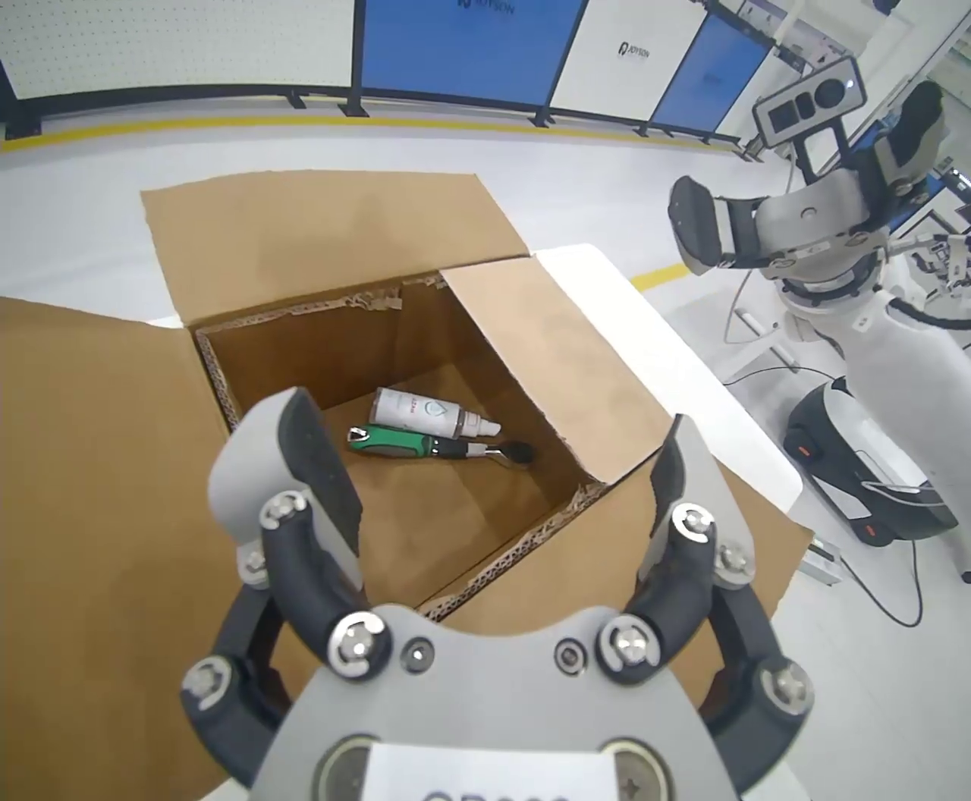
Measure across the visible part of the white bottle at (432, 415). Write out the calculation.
Physical size ≈ 13.9 cm
Endpoints: (373, 404), (500, 429)
Size in pixels = sqrt((500 - 373)^2 + (429 - 404)^2) = 129 px
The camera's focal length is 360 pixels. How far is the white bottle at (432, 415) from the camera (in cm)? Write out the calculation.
Distance = focal length * physical size / size in pixels = 360 * 13.9 / 129 = 38.8 cm
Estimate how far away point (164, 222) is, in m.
0.239
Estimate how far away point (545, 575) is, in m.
0.204
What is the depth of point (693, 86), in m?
3.355
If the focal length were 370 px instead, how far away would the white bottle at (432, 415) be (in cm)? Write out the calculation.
Distance = focal length * physical size / size in pixels = 370 * 13.9 / 129 = 39.9 cm
